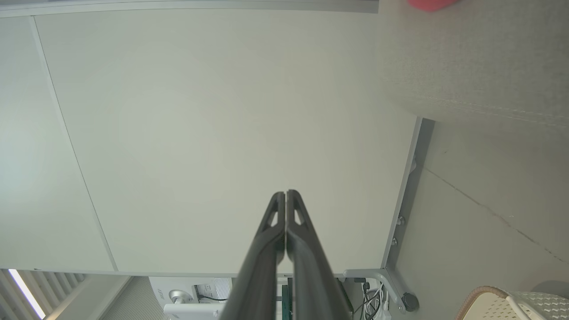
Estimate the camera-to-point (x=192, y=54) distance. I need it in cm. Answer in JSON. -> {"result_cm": 63.0}
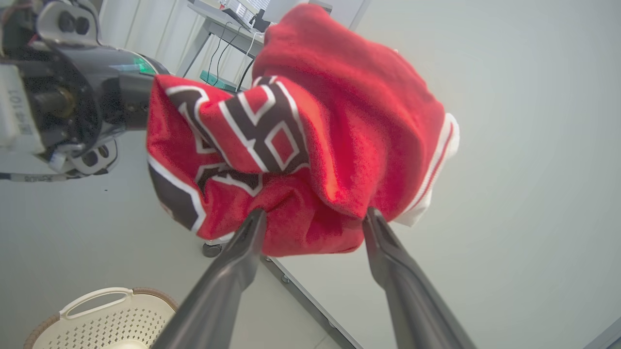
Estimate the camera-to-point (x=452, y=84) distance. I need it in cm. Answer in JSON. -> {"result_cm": 61.2}
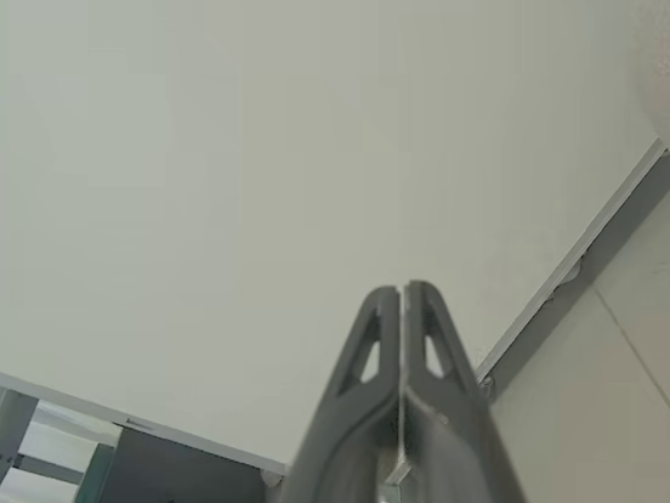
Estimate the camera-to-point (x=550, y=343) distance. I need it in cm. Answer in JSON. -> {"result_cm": 87.1}
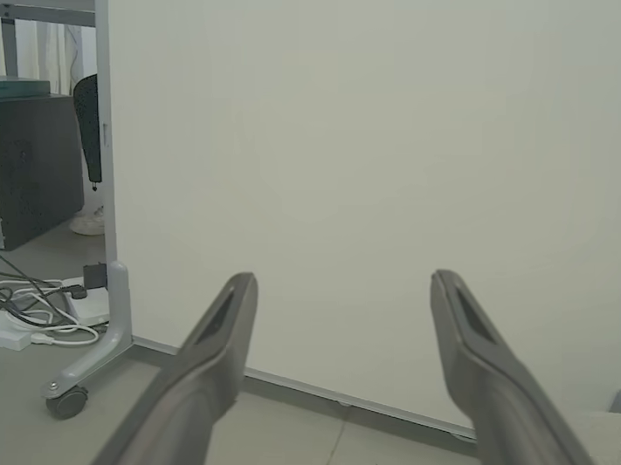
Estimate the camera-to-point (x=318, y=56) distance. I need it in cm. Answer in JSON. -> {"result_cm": 62.0}
